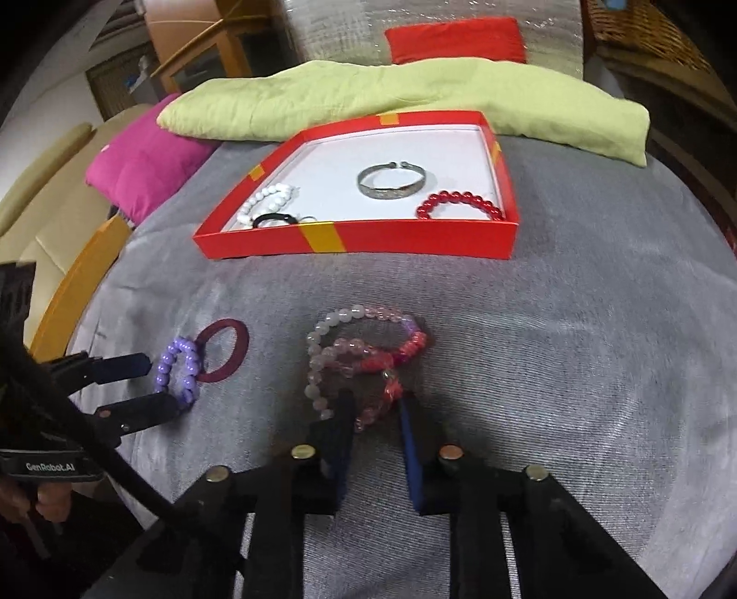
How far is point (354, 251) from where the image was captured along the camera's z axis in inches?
7.62

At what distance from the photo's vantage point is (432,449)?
8.0cm

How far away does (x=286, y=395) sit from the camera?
0.470ft

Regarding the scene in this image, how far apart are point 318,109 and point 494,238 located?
1.177ft

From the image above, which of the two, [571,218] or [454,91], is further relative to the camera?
[454,91]

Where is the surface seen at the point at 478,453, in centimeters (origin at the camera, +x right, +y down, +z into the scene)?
(4.6, 5.7, 10.9)

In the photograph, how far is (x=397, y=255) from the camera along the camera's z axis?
18.4 centimetres

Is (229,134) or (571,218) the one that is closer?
(571,218)

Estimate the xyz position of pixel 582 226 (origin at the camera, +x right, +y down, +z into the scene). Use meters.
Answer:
(0.172, -0.081, 0.176)

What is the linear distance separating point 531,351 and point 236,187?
1.029 feet

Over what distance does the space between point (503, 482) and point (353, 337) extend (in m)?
0.108

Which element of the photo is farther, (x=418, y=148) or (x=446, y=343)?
(x=418, y=148)

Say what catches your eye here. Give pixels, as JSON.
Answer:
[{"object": "red bracelet", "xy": [458, 205]}]

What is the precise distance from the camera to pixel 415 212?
203mm

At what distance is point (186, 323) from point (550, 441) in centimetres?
25.6

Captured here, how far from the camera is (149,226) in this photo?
1.177 ft

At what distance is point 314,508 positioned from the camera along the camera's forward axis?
64 millimetres

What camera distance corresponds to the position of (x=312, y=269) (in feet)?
0.635
